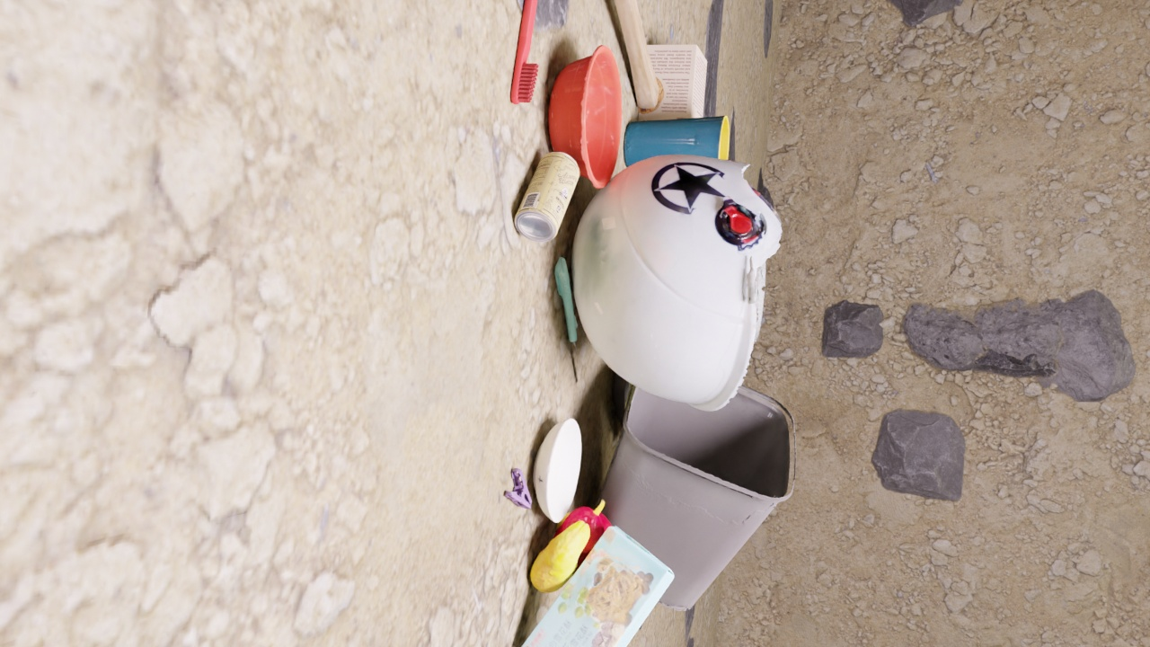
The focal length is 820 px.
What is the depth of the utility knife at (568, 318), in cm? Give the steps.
Edges: (558, 259), (578, 380)
True size across the line of sight ≈ 13.0 cm
Apparent size = √((578 − 558)² + (380 − 259)²) = 123 px
Depth = focal length × true size ÷ apparent size = 820 × 13.0 ÷ 123 = 86.7 cm
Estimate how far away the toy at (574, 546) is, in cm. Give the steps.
Edges: (604, 500), (536, 590)
True size across the line of sight ≈ 11.8 cm
Apparent size = √((604 − 536)² + (590 − 500)²) = 113 px
Depth = focal length × true size ÷ apparent size = 820 × 11.8 ÷ 113 = 85.6 cm
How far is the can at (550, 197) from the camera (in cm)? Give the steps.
Edges: (566, 153), (529, 239)
True size across the line of sight ≈ 8.1 cm
Apparent size = √((566 − 529)² + (239 − 153)²) = 94 px
Depth = focal length × true size ÷ apparent size = 820 × 8.1 ÷ 94 = 70.7 cm
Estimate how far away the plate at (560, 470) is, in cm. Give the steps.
Edges: (572, 418), (552, 522)
True size across the line of sight ≈ 10.7 cm
Apparent size = √((572 − 552)² + (522 − 418)²) = 106 px
Depth = focal length × true size ÷ apparent size = 820 × 10.7 ÷ 106 = 82.8 cm
